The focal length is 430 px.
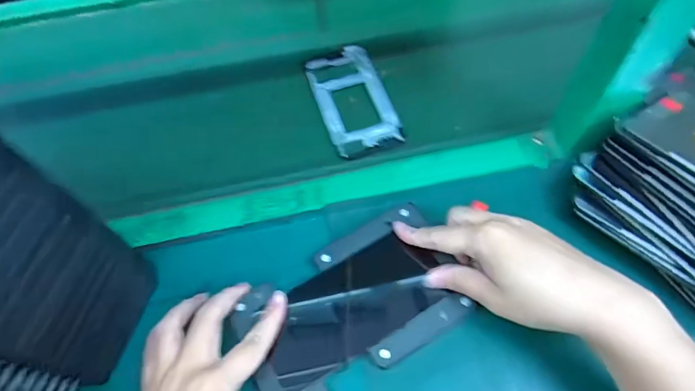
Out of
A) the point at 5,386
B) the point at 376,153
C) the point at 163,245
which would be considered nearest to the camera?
the point at 5,386

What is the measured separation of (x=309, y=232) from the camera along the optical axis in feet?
1.324

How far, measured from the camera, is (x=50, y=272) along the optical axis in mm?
275

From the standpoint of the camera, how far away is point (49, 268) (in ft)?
0.892

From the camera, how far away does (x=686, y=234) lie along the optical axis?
0.337 meters

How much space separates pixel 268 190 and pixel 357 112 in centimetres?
13.7

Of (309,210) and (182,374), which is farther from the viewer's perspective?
(309,210)

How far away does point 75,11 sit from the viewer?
1.931 ft

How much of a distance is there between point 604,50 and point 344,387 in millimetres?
333

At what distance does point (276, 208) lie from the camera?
1.398 feet

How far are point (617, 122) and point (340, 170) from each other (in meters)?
0.249

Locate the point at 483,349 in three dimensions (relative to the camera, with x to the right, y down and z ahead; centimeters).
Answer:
(10.5, 11.8, 33.3)

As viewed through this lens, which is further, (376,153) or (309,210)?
(376,153)

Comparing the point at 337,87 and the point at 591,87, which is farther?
the point at 337,87

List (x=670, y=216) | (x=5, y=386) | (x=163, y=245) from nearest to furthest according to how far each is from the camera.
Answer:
(x=5, y=386)
(x=670, y=216)
(x=163, y=245)

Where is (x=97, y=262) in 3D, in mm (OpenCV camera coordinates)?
(-180, 49, 313)

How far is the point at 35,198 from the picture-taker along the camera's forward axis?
0.252 m

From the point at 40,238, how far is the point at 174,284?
140 mm

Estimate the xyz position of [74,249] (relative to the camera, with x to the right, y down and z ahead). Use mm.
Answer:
(-182, 36, 289)

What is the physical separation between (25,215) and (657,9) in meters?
0.413

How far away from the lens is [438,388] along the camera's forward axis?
32.7 centimetres

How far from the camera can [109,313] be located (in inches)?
13.32

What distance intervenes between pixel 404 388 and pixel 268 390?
103 mm
